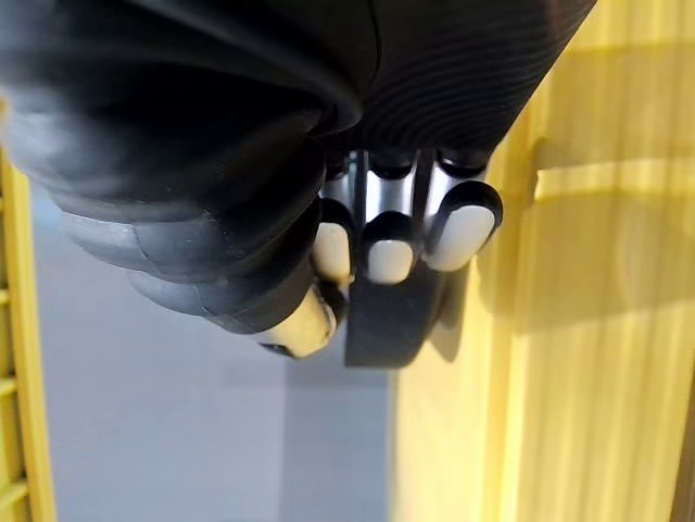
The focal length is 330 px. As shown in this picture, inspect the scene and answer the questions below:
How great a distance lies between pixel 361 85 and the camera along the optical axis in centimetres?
6.3

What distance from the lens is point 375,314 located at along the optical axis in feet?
0.567

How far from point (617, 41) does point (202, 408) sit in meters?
0.673

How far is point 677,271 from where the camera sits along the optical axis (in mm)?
121

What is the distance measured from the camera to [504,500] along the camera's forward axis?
0.146m

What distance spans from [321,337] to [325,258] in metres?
0.027

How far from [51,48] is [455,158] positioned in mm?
88

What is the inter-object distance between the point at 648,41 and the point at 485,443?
0.560 ft

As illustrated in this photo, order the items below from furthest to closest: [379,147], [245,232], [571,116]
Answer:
[571,116]
[379,147]
[245,232]

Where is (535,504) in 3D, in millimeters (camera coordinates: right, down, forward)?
(84, 98, 139)

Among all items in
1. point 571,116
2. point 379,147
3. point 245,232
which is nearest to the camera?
point 245,232

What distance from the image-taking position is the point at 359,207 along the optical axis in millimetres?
111

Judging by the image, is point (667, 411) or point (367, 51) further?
point (667, 411)

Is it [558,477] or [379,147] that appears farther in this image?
[558,477]

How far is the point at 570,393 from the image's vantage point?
13.4 centimetres

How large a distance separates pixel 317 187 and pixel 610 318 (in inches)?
5.21

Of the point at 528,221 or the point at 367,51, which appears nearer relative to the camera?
the point at 367,51

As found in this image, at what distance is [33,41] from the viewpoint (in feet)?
0.108

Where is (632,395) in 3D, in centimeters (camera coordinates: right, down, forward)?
(11.6, 4.7, 12.8)

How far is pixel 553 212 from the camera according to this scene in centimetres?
12.9

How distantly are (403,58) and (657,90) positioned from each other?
0.398 feet

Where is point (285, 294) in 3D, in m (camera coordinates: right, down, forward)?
(-0.012, 0.004, 0.073)

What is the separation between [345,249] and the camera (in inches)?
4.42
